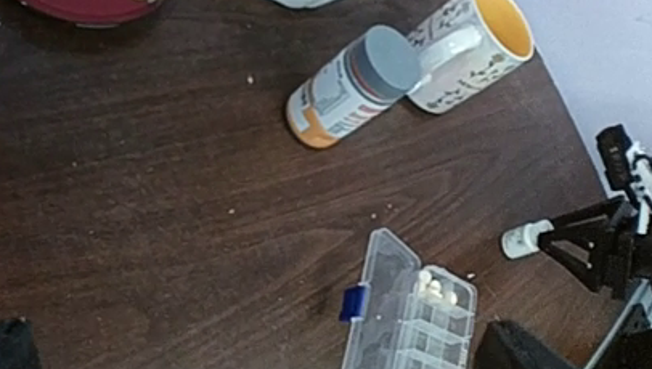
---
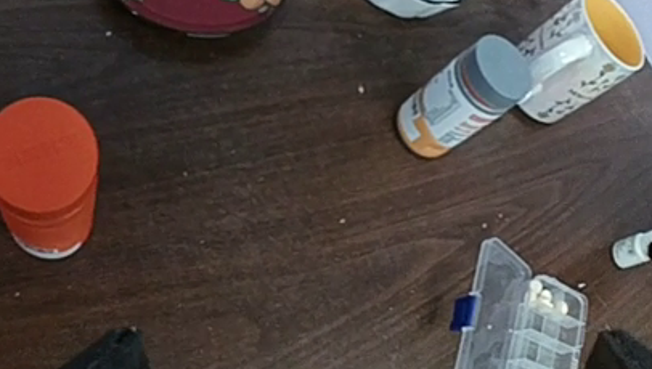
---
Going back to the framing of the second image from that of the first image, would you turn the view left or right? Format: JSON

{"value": "left"}

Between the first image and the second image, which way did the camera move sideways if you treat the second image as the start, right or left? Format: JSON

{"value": "right"}

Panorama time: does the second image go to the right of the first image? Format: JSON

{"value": "no"}

